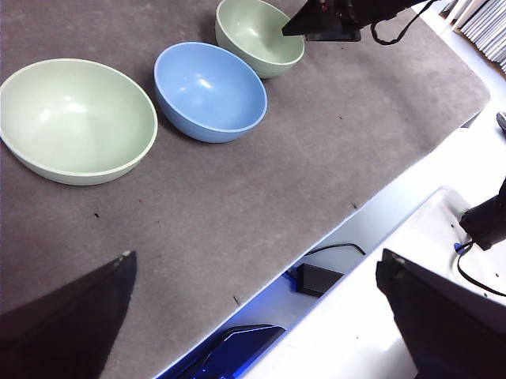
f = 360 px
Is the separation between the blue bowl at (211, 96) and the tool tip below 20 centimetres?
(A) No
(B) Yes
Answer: A
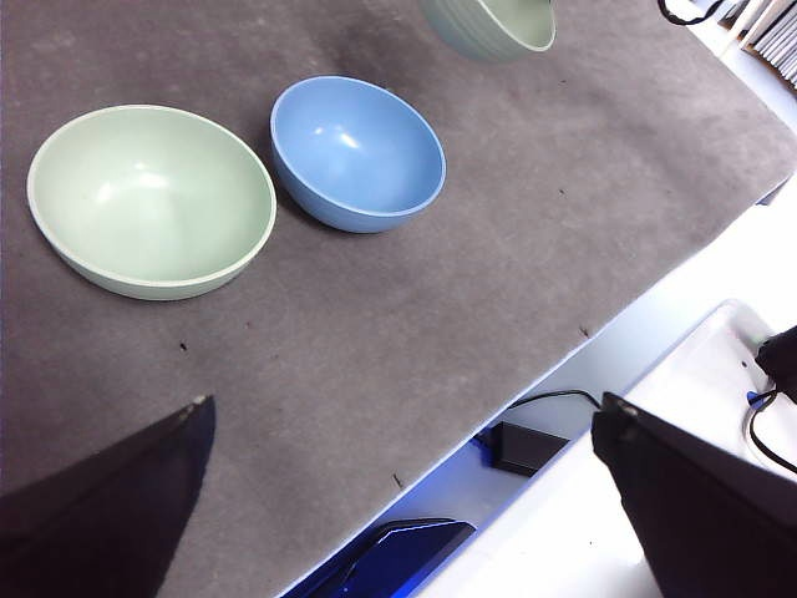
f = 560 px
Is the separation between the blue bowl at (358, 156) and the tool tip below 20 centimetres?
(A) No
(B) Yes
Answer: A
